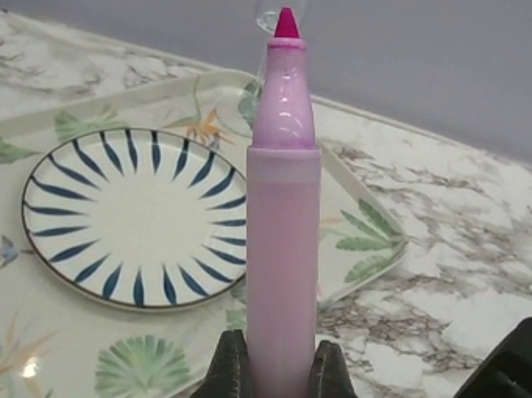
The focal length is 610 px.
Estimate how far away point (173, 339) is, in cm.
48.4
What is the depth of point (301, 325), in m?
0.122
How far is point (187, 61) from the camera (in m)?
0.711
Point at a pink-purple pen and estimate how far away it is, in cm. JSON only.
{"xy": [284, 211], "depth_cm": 11.4}
